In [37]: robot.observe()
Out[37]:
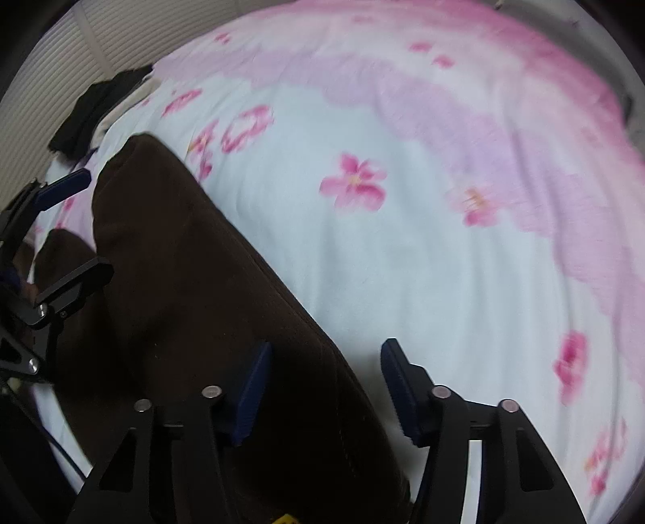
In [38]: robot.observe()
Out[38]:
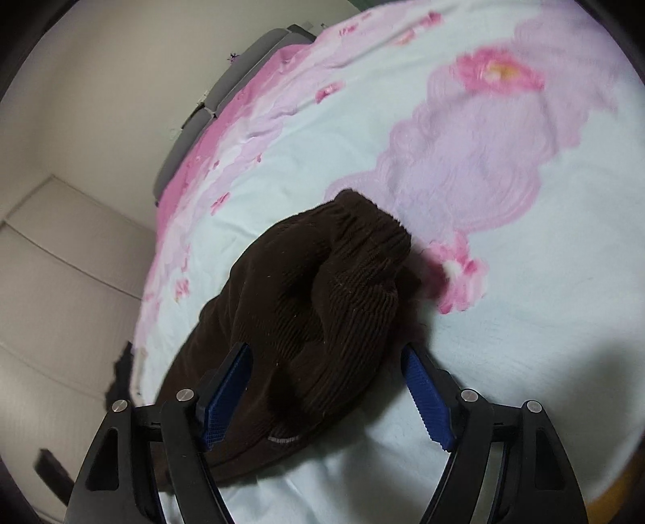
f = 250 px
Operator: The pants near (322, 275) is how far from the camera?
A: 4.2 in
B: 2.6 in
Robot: A
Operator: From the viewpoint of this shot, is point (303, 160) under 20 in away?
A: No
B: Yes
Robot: B
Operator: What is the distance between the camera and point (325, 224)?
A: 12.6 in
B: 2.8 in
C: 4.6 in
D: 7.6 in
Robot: C
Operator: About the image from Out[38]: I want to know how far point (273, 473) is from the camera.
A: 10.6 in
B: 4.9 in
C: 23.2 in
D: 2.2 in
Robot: B
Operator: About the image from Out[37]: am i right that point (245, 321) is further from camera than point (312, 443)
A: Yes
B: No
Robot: A
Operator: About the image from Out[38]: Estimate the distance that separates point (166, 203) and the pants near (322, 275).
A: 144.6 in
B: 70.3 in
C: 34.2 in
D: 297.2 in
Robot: B
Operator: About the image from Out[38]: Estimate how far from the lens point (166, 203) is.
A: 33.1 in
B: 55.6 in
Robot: B
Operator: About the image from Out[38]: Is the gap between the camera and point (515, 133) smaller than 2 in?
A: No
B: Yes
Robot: A
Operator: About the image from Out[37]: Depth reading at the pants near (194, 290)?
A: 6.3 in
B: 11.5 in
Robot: A
